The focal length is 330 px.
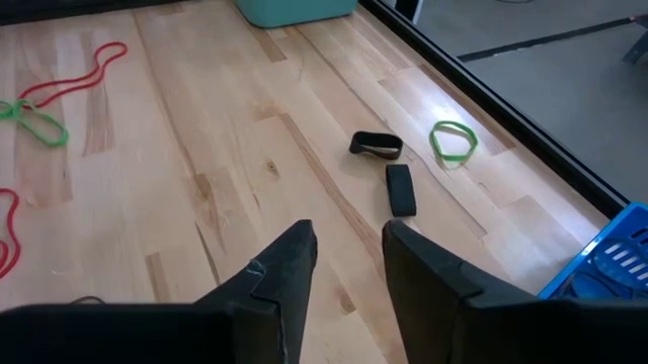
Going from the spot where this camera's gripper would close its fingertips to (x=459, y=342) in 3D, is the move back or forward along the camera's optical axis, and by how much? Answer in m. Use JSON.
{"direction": "back", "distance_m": 0.048}

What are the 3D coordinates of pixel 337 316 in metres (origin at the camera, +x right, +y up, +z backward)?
(0.012, -0.103, -0.245)

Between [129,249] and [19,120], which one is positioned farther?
[19,120]

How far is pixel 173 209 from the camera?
0.946 ft

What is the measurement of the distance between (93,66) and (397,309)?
18.19 inches

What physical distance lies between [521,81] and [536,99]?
0.566 feet

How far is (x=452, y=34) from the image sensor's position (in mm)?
2266

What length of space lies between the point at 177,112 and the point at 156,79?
6.9cm

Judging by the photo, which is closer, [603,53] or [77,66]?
[77,66]

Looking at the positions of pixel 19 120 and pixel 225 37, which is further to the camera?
pixel 225 37

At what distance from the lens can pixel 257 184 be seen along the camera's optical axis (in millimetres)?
313

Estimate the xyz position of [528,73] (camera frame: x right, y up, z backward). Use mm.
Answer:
(1289, 660, -2048)

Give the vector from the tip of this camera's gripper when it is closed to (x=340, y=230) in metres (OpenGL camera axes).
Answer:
(0.006, -0.027, -0.182)

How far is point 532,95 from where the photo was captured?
1.91 metres

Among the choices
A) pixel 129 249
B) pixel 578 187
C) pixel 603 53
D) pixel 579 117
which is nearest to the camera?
pixel 129 249

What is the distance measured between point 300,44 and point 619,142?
79.74 inches

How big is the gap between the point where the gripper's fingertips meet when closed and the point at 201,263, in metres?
0.19

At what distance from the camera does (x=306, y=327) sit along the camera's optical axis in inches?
9.43

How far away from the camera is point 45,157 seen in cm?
31.0

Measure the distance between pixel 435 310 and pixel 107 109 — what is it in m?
0.40

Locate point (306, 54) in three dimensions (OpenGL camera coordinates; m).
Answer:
(-0.022, 0.171, -0.453)

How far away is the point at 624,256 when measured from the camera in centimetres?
28.2

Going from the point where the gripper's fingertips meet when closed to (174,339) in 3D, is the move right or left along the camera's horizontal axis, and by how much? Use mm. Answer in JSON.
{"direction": "left", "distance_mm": 26}

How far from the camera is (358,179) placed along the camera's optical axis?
328 millimetres

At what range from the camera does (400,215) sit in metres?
0.30

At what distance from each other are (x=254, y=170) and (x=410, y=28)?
1.114ft

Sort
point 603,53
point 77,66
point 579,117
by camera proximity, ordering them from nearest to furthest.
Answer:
1. point 77,66
2. point 579,117
3. point 603,53
